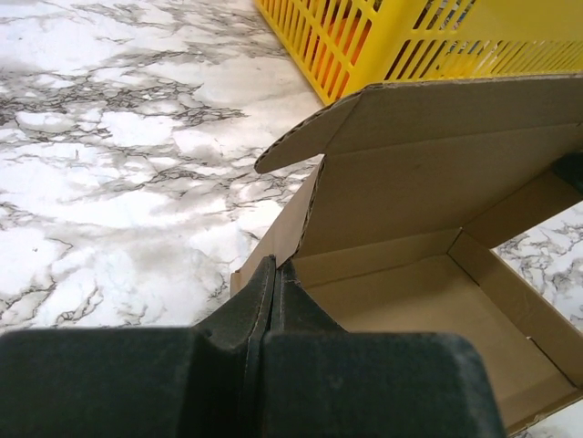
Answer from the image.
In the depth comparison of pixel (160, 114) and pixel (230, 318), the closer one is pixel (230, 318).
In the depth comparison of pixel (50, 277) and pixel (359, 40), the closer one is pixel (50, 277).
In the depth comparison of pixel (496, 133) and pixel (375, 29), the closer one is pixel (496, 133).
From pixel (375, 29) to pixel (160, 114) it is 19 cm.
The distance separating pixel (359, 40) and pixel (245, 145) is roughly 13 cm.
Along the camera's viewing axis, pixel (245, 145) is 32 cm out.
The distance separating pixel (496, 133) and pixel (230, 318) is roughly 13 cm.
